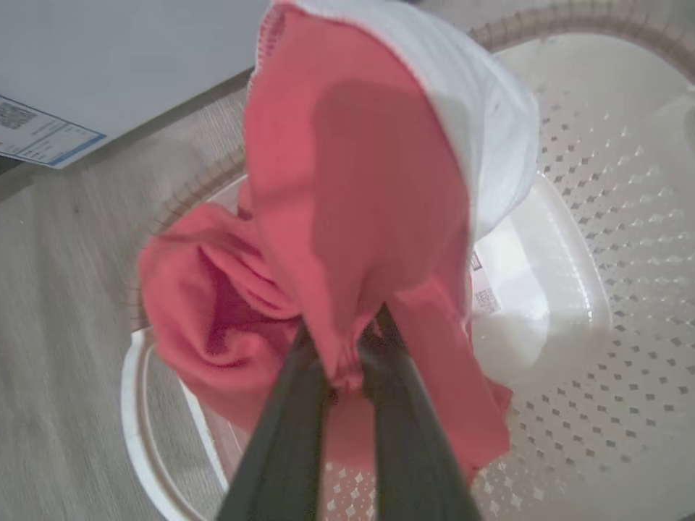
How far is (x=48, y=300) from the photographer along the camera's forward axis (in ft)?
1.37

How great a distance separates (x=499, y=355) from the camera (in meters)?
0.29

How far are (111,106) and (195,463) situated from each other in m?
0.34

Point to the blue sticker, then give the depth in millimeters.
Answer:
[0,126], 247 millimeters

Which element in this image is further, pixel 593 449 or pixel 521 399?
pixel 521 399

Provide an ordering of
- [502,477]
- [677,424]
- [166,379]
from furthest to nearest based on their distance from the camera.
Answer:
[166,379] > [502,477] > [677,424]

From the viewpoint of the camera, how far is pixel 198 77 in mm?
270

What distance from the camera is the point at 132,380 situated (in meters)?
0.19

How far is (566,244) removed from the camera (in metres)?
0.26

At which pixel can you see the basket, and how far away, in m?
(629, 376), 0.217 m

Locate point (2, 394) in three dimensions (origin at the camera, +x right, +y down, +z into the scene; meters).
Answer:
(-0.421, 0.164, 0.434)

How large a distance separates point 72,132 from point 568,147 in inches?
14.28

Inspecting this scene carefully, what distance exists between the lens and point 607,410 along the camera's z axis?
219 millimetres

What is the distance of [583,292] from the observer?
25.9cm

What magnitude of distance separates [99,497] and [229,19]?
1.613ft

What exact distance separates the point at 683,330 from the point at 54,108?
0.42m

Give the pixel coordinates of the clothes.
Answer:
(347, 188)

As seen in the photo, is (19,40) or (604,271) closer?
(19,40)

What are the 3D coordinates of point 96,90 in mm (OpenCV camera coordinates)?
(-176, -119, 248)

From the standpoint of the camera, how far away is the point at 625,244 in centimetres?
20.5
